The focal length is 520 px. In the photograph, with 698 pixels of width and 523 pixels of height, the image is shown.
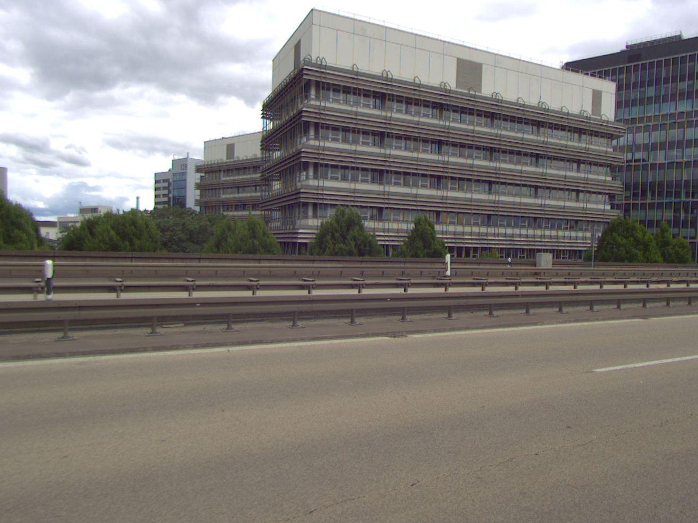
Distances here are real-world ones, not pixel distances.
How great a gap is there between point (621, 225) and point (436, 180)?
70.9 feet

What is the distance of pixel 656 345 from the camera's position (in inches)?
361

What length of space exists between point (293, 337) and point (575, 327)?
6.23 metres

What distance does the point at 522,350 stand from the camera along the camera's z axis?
841 cm

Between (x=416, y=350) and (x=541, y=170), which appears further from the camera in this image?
(x=541, y=170)

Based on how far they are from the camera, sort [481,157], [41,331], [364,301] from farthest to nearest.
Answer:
[481,157], [364,301], [41,331]

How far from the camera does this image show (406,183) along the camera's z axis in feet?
210

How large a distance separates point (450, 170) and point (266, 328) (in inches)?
2323

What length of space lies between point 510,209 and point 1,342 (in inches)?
2713

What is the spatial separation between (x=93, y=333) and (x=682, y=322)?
12960 mm

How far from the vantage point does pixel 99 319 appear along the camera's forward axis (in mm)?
9084

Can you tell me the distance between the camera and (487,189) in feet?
230

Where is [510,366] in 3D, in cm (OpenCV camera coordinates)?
(222, 138, 716)

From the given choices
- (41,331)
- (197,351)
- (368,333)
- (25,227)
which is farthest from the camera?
(25,227)

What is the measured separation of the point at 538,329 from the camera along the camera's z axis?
10.9 meters

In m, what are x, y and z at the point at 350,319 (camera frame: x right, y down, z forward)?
(0.03, 1.15, 10.73)

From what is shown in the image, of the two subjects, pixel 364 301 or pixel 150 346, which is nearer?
pixel 150 346

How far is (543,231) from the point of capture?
2878 inches

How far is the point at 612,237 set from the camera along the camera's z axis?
55.5 meters

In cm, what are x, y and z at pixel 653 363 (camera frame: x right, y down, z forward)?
(438, 141, 752)

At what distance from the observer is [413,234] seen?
43799 millimetres

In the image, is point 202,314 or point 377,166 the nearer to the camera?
point 202,314

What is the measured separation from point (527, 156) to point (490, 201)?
32.6ft
